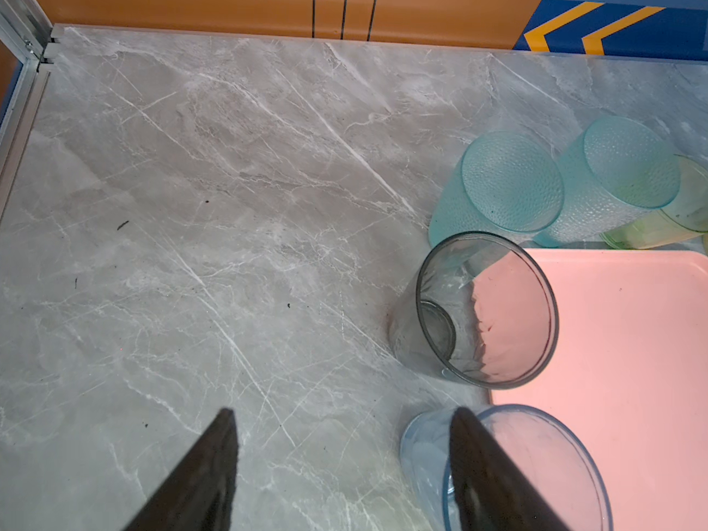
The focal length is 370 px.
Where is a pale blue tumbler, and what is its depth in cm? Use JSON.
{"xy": [618, 167], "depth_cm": 28.3}
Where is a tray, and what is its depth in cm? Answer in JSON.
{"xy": [654, 383], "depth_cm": 33.6}
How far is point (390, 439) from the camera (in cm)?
30.1
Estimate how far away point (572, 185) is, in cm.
29.8
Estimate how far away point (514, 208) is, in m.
0.262
